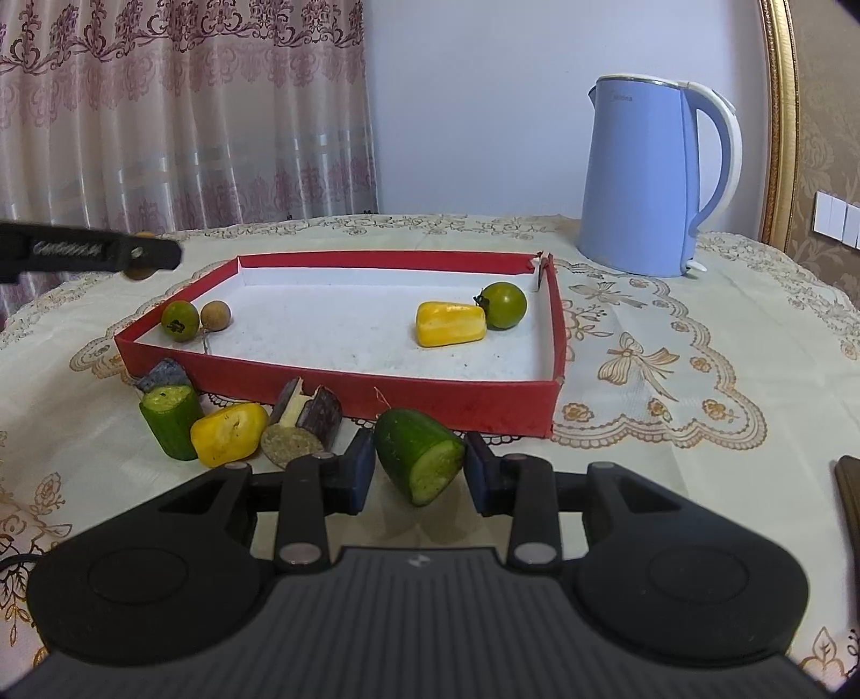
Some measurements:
<question>What's the actual width across the green round fruit at (503, 301)? [m]</question>
<answer>~0.032 metres.</answer>
<question>Looking at this photo, what's the depth of the green round fruit at (503, 301)? [m]</question>
<answer>~0.276 metres.</answer>
<question>What's the camera depth reading for the blue electric kettle at (643, 219)? [m]</question>
<answer>~0.381 metres.</answer>
